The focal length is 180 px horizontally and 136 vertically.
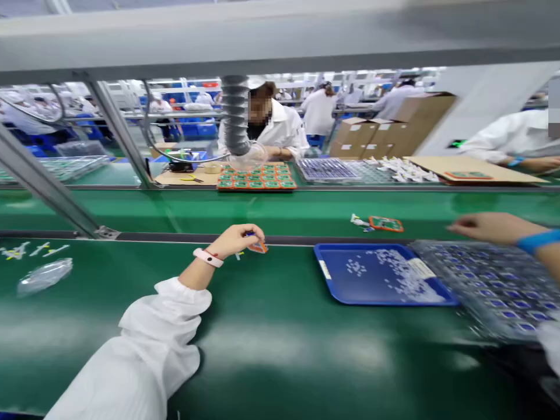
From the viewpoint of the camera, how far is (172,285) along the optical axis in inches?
10.17

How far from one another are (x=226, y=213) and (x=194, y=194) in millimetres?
226

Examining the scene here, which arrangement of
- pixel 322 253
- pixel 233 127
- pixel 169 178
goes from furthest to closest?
1. pixel 169 178
2. pixel 233 127
3. pixel 322 253

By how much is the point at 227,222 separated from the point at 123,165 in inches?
31.51

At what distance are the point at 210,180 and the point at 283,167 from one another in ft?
1.199

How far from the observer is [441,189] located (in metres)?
0.987

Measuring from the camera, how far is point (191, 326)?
9.78 inches

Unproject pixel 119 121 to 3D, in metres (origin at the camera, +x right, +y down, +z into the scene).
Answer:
(-0.484, -0.362, 0.458)

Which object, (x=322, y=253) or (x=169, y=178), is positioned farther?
(x=169, y=178)

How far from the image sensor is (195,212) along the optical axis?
2.896ft

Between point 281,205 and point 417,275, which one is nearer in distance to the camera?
point 417,275

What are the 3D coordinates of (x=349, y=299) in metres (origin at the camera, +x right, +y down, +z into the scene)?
(0.126, 0.227, 0.386)

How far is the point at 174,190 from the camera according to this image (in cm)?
73.9

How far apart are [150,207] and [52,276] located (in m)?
0.533

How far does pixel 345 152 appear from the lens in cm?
291.9

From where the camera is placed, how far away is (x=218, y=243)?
0.309 metres

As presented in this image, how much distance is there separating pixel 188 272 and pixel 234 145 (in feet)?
1.690

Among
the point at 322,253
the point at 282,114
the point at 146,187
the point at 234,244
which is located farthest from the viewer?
the point at 282,114

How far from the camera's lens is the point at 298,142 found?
3.532 ft

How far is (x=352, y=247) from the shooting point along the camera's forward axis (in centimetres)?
51.4

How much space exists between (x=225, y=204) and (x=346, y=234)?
83.9 cm

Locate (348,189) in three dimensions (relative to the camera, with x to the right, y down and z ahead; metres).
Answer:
(0.287, -0.121, 0.885)

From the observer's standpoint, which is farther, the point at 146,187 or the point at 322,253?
the point at 146,187
